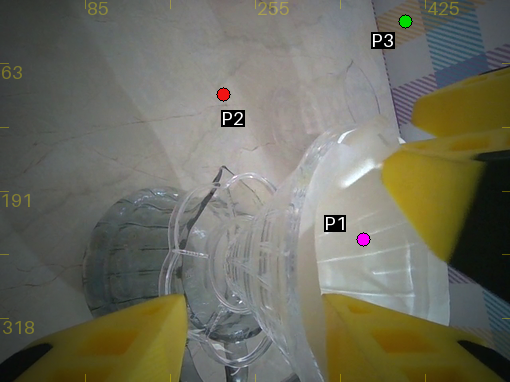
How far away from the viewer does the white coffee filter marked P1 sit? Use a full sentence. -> From the look of it, the white coffee filter marked P1 is 5.6 inches from the camera.
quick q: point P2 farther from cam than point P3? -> No
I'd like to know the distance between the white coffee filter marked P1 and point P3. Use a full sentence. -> The white coffee filter marked P1 and point P3 sit about 28.7 inches from each other.
